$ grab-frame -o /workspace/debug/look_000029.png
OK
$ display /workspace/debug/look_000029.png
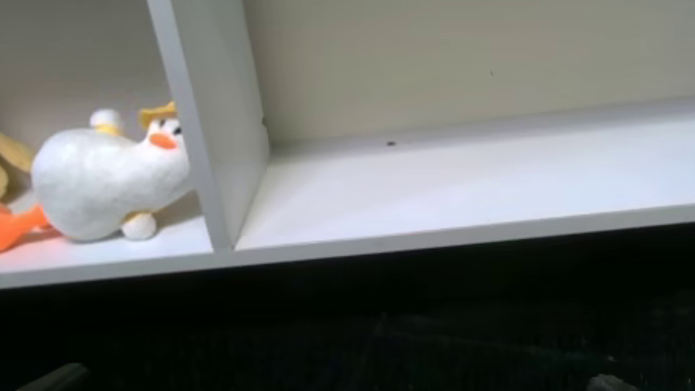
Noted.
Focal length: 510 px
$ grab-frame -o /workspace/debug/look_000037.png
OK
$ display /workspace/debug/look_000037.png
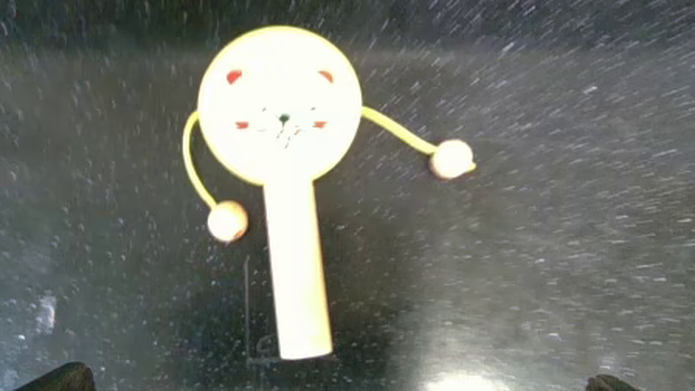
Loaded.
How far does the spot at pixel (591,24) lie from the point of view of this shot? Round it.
7 inches, roughly.
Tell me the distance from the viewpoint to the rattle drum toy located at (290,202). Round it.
It's 6 inches away.
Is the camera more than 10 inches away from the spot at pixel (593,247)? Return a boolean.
false
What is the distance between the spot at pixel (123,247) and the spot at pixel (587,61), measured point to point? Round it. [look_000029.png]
roughly 16 inches
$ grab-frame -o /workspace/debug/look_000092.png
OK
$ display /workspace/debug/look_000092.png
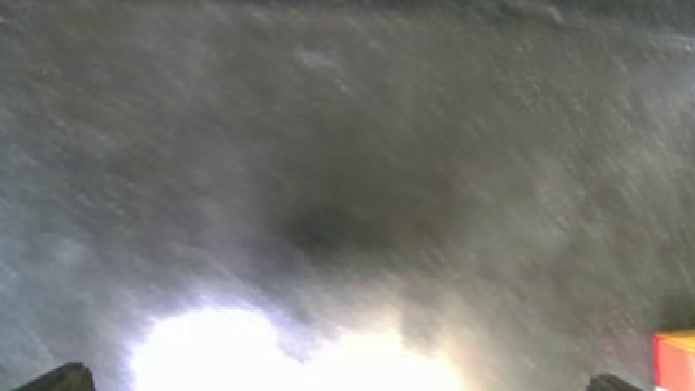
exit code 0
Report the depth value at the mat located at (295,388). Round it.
It's 9 inches away.
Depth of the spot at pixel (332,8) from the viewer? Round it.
Around 10 inches.
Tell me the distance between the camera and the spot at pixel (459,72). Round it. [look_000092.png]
The camera is 10 inches from the spot at pixel (459,72).
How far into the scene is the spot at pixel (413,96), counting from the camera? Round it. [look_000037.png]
7 inches from the camera.
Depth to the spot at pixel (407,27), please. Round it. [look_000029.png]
That's 17 inches.
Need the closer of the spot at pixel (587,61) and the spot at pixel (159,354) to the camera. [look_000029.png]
The spot at pixel (159,354) is nearer.
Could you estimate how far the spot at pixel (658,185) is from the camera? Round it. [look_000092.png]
Estimated at 10 inches.
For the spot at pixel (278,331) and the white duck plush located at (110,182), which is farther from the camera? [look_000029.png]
The spot at pixel (278,331) is more distant.
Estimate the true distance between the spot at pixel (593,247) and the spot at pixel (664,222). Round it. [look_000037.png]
1 inch
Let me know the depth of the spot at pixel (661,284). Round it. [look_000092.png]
10 inches.
